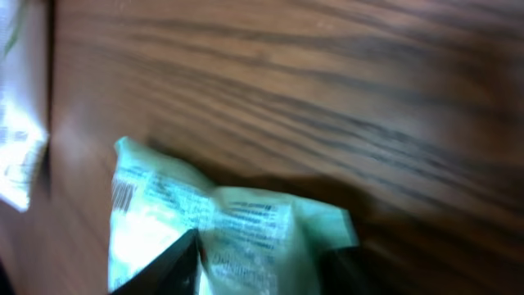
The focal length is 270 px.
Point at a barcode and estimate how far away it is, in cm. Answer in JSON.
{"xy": [124, 188], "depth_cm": 11.4}
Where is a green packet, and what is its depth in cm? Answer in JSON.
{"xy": [268, 230], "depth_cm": 7.9}
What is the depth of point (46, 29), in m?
0.209
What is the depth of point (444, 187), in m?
0.074
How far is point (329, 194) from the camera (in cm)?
9.3
